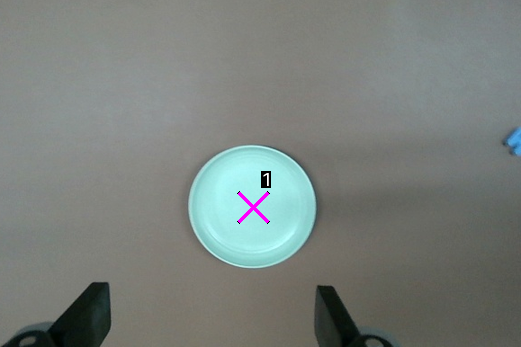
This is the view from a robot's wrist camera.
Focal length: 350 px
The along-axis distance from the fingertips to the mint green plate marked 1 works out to 40.8 cm.
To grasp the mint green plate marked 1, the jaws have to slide right.
